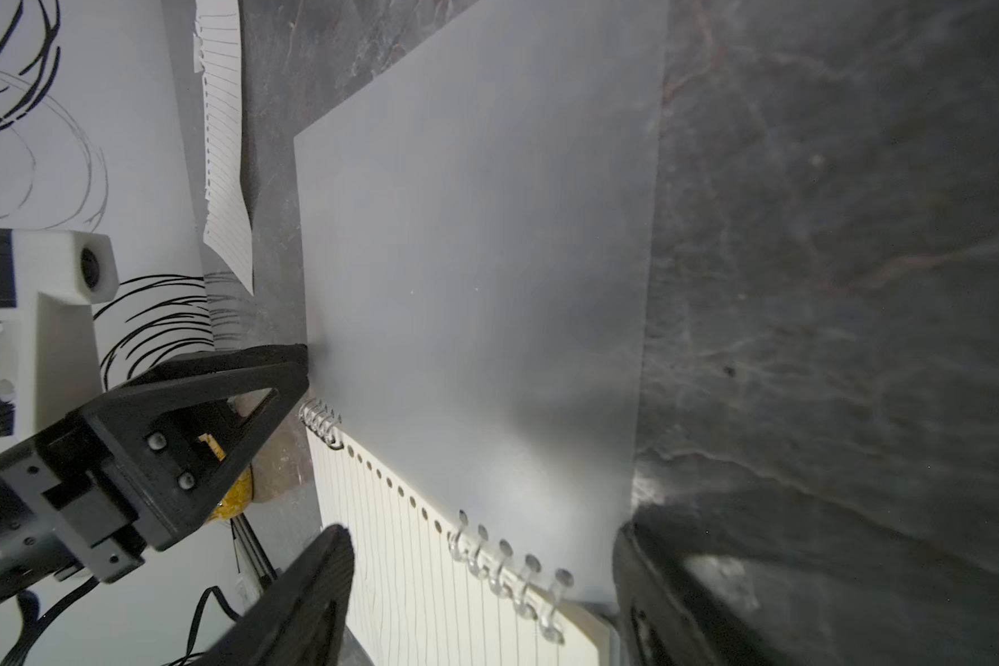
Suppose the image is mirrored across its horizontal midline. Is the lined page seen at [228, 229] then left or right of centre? Left.
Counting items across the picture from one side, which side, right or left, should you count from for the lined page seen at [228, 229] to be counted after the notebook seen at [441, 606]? Right.
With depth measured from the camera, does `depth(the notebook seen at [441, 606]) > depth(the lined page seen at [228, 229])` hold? No.
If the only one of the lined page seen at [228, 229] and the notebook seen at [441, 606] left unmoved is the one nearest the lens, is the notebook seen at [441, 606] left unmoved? Yes.
